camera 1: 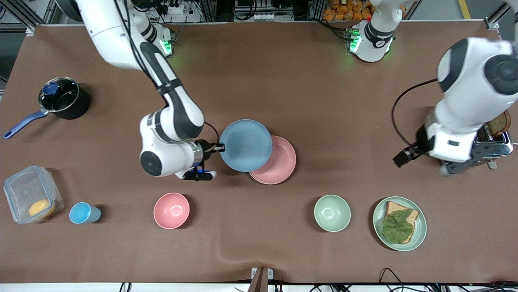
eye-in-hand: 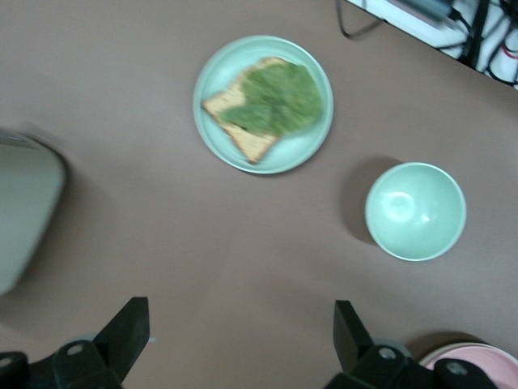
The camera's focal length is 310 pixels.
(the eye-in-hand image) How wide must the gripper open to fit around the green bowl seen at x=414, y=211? Around 137 mm across.
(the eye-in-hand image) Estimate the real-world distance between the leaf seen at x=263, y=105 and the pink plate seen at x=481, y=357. Approximately 491 mm.
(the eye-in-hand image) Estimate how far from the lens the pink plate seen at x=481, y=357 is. Roughly 463 mm from the viewpoint.
